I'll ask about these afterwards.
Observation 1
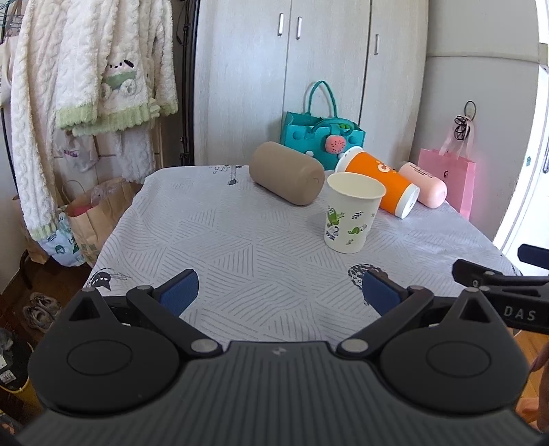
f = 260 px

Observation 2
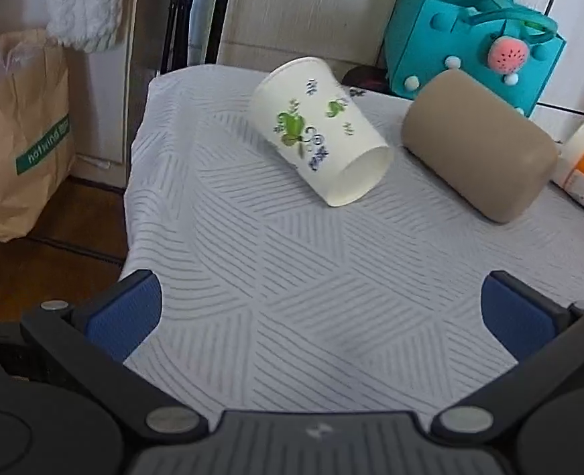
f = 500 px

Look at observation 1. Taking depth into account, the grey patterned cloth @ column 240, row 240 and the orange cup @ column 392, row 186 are 10 in apart.
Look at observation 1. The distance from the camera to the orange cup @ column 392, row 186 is 15 in.
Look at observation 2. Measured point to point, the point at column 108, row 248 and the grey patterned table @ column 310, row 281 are 38 in apart.
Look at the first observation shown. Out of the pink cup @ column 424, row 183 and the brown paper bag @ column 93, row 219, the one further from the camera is the brown paper bag.
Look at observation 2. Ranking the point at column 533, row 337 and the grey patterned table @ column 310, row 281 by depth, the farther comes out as the grey patterned table @ column 310, row 281.
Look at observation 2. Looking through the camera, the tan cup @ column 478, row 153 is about 13 in away.
